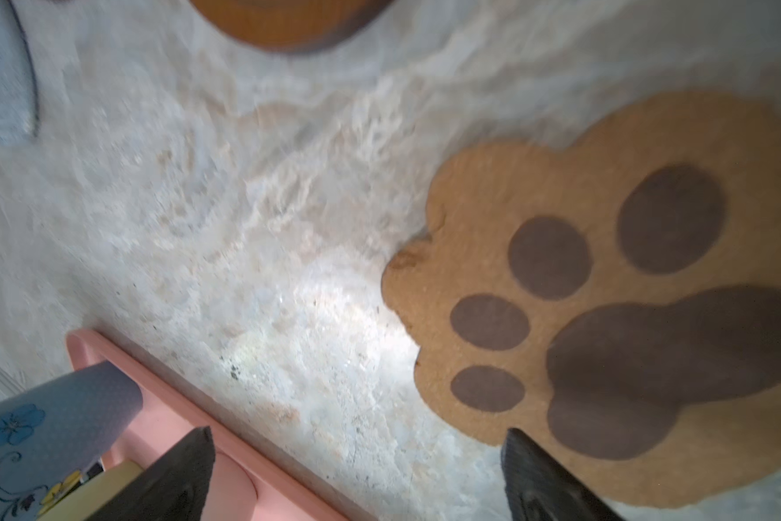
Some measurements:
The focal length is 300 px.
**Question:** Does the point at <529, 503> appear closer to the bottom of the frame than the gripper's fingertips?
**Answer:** yes

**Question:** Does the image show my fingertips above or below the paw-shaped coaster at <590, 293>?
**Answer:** below

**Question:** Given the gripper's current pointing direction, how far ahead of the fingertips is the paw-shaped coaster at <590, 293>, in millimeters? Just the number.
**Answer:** 14

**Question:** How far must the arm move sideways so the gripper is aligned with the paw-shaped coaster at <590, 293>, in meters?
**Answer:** right by 0.072

